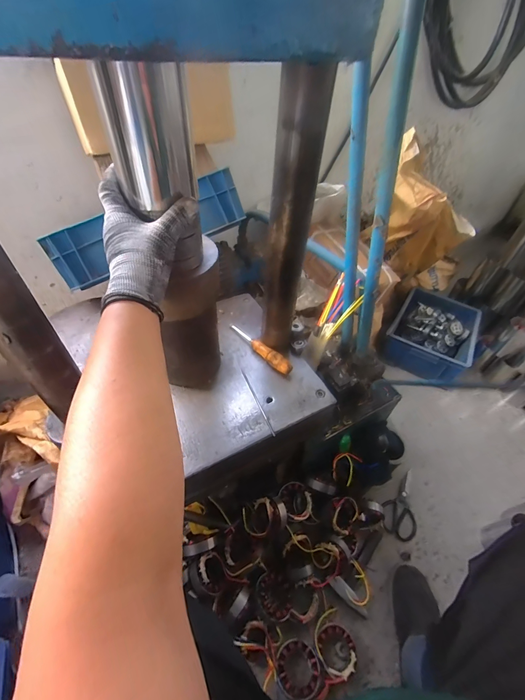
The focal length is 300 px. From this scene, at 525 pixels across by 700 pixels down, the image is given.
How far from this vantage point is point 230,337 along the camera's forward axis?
0.69m

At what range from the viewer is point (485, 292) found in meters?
1.27

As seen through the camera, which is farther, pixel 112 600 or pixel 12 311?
pixel 12 311

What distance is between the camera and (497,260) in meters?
1.18

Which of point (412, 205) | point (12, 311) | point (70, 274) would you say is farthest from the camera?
point (412, 205)

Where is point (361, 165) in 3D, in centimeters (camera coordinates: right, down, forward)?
(16.9, -31.5, 51.3)

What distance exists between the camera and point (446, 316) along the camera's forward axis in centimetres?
125.9

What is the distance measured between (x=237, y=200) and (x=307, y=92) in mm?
401

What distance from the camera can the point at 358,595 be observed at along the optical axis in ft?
2.32

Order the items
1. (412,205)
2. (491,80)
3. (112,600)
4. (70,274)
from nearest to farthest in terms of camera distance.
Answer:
(112,600) < (70,274) < (412,205) < (491,80)

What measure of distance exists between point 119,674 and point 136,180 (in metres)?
0.40

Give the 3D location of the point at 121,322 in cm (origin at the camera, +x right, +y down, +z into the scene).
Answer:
(-13.2, -2.6, 28.1)

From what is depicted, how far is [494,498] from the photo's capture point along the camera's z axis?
2.985 ft

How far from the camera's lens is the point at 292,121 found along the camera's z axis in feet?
1.20

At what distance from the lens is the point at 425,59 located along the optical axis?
0.93 metres

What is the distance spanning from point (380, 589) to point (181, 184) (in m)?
0.94

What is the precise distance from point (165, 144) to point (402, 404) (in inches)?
40.46

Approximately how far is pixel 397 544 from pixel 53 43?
106.7cm

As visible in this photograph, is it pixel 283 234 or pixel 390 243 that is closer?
pixel 283 234

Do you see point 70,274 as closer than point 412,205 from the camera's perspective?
Yes

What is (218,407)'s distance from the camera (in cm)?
56.1

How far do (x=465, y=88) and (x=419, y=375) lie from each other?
1.07m

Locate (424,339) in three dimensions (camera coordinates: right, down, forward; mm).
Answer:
(661, -42, 1227)
